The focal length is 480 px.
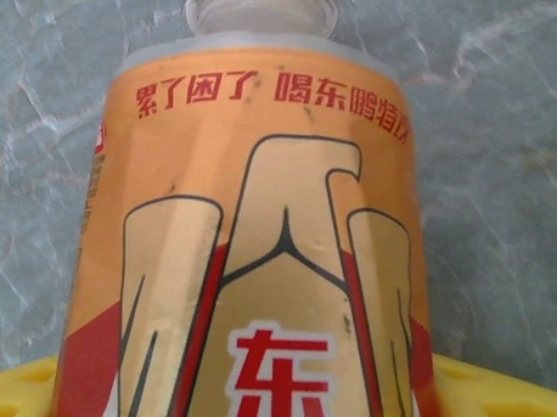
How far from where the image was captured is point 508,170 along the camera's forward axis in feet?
0.353

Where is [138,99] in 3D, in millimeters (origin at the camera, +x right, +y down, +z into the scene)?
(-21, -16, 68)

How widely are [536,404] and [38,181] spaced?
0.444 feet

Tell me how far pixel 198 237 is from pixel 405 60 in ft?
0.263

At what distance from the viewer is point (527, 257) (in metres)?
0.105

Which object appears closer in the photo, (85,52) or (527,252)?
(527,252)

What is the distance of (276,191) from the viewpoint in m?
0.063

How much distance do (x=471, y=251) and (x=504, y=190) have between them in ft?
0.050

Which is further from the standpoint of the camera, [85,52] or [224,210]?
[85,52]

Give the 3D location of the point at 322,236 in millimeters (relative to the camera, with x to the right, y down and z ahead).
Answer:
(6, 4, 63)

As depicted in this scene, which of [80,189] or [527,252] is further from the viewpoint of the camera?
[80,189]

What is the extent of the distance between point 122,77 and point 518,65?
0.088m

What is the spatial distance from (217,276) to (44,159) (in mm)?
106

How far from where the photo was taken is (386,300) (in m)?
0.065

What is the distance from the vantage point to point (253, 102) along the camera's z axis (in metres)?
0.065

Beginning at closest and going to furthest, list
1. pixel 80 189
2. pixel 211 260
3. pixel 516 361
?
pixel 211 260, pixel 516 361, pixel 80 189

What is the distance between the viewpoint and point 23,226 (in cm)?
14.0

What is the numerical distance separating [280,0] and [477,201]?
0.061m

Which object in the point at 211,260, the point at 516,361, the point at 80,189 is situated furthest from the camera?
the point at 80,189

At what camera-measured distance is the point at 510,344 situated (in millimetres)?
103

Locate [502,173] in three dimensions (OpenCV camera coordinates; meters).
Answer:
(0.049, -0.008, 0.108)

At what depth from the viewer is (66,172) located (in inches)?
5.44

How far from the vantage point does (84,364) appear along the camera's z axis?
6.2 centimetres
